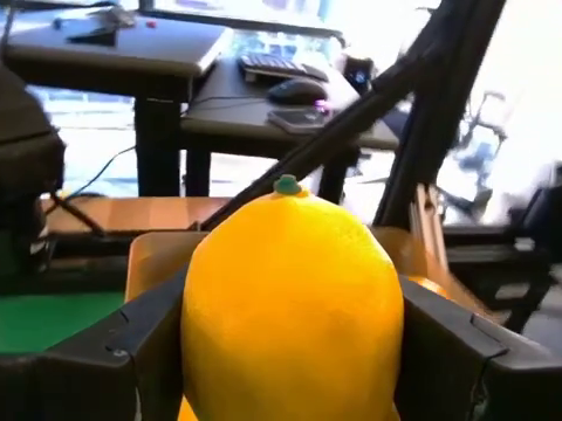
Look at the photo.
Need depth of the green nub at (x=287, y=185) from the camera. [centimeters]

8.9 centimeters

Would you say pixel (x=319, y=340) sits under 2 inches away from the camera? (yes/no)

no

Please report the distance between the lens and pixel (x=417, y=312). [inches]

3.1 inches

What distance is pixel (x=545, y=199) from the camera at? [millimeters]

475 millimeters

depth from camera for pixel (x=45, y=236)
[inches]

12.6 inches

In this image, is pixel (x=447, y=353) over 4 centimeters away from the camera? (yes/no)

yes

